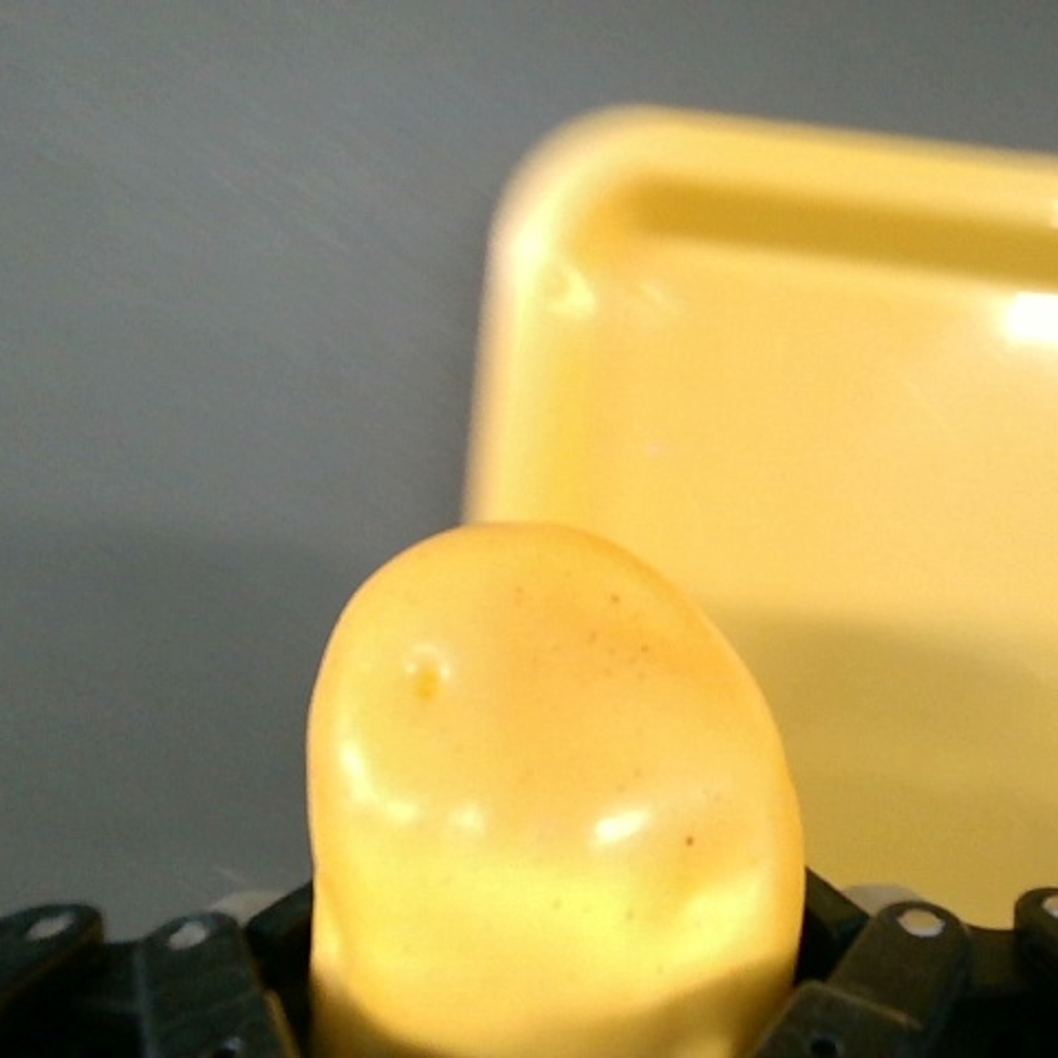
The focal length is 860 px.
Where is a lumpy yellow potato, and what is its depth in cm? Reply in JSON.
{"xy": [554, 794], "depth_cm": 9.5}
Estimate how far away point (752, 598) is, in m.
0.25
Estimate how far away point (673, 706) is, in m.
0.11
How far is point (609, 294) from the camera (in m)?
0.24
